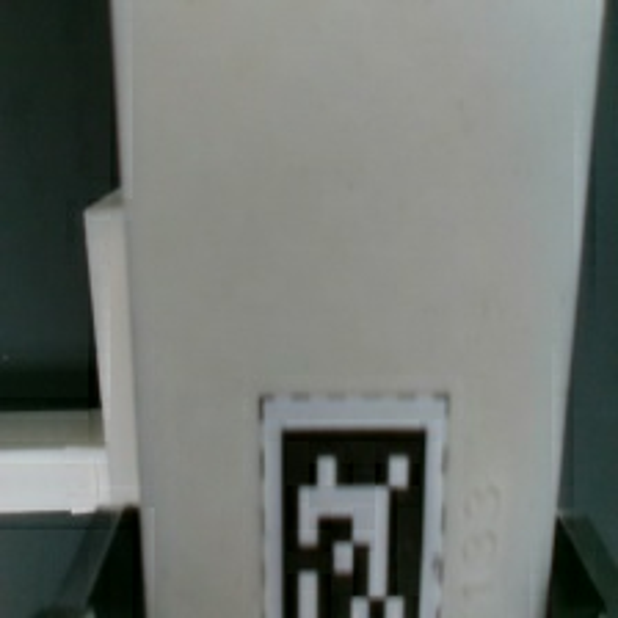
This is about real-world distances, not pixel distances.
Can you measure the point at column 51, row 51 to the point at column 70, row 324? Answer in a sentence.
I get 0.082 m.

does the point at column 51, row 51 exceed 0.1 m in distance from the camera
yes

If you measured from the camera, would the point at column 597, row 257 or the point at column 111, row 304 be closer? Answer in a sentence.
The point at column 111, row 304 is nearer.

